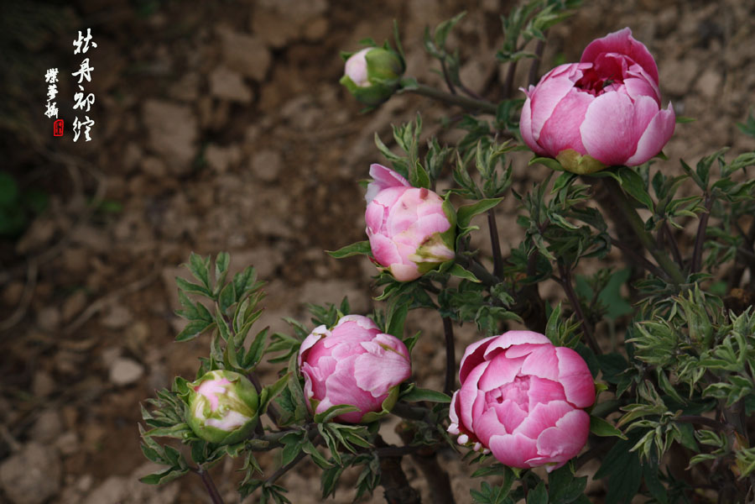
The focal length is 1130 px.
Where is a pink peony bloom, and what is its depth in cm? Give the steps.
Location: (598, 108)
Opposite edges: (524, 142), (657, 81)
Size in pixels = √((657 - 524)² + (142 - 81)²) = 146 px
Physical size ≈ 7.3 cm
Depth = focal length · physical size / size in pixels = 1130 · 7.3 / 146 = 56.5 cm
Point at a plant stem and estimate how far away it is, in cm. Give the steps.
Location: (642, 231)
Opposite edges: (604, 177), (680, 284)
Size in pixels = √((680 - 604)² + (284 - 177)²) = 131 px
Physical size ≈ 7.1 cm
Depth = focal length · physical size / size in pixels = 1130 · 7.1 / 131 = 61.2 cm
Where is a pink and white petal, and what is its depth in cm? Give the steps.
Location: (622, 48)
Opposite edges: (590, 43), (654, 60)
Size in pixels = √((654 - 590)² + (60 - 43)²) = 66 px
Physical size ≈ 3.5 cm
Depth = focal length · physical size / size in pixels = 1130 · 3.5 / 66 = 59.9 cm
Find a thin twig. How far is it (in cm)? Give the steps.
Location: (577, 307)
Opposite edges: (559, 261), (597, 354)
Size in pixels = √((597 - 559)² + (354 - 261)²) = 100 px
Physical size ≈ 5.8 cm
Depth = focal length · physical size / size in pixels = 1130 · 5.8 / 100 = 65.5 cm
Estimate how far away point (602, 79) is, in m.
0.594
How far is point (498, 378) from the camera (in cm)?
54.9
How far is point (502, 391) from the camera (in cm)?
54.6
